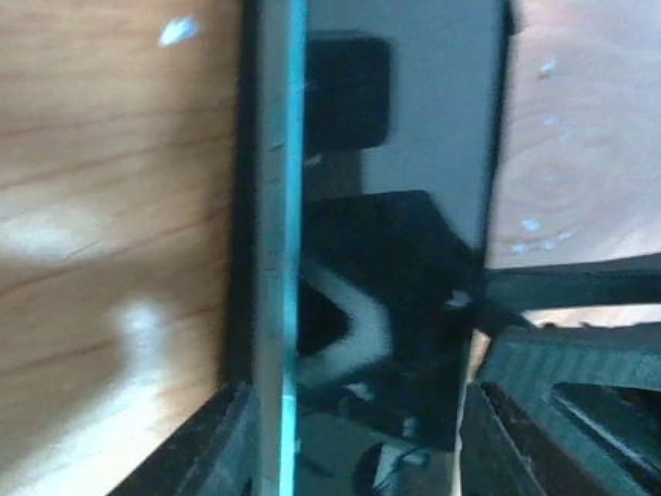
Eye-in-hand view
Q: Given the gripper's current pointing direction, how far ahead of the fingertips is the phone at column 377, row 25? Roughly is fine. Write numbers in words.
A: Four centimetres
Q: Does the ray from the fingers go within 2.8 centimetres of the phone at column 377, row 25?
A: No
